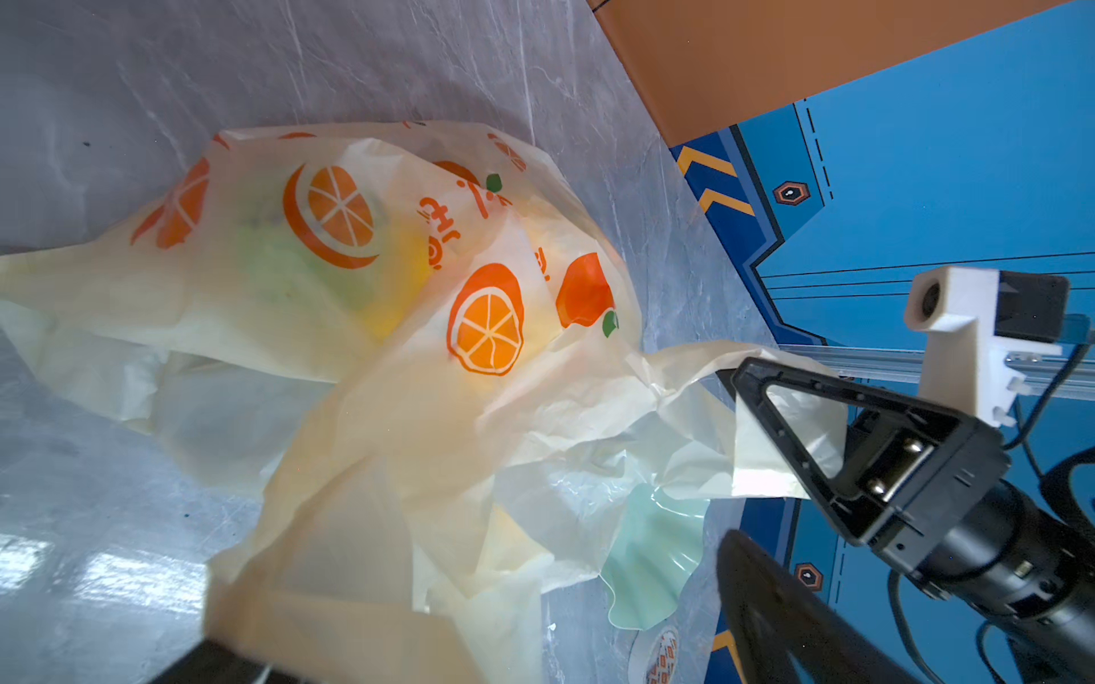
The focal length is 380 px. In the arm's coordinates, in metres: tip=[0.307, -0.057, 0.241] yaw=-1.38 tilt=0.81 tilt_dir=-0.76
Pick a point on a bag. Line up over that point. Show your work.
Bag: at (389, 260)
Where the gripper would land: (314, 407)
Offset right in the picture ≈ 0.010 m
Offset up in the picture ≈ 0.082 m
Picture right, in the arm's axes = (cos(yaw), sin(yaw)) = (cos(-1.38), sin(-1.38)) = (0.190, -0.982)
Picture up, in the arm's axes = (-sin(yaw), cos(yaw)) = (0.982, 0.190)
Move = offset right × picture right + offset up × picture up = 0.010 × (0.190, -0.982) + 0.082 × (0.982, 0.190) = (0.082, 0.006) m
New position = tip + move = (0.307, -0.057) + (0.082, 0.006) = (0.389, -0.051) m
Distance to move = √(0.082² + 0.006²) = 0.082 m
Lined up to begin with (within 0.02 m)? 0.082 ≥ 0.02, so no
